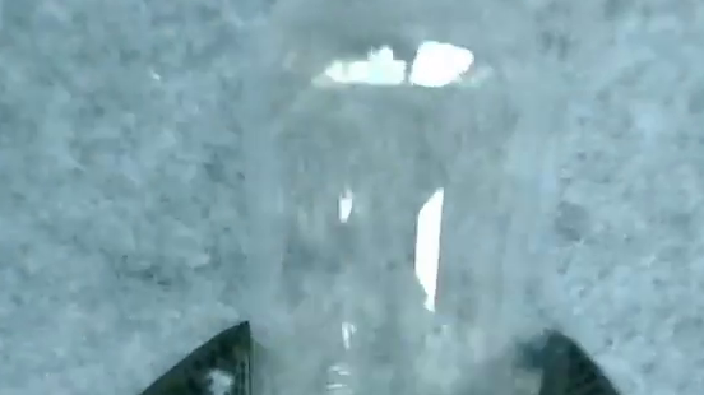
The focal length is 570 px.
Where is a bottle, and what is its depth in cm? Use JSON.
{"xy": [397, 153], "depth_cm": 10.4}
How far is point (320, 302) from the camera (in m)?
0.115
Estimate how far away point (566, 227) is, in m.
0.109
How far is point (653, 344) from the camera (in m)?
0.117
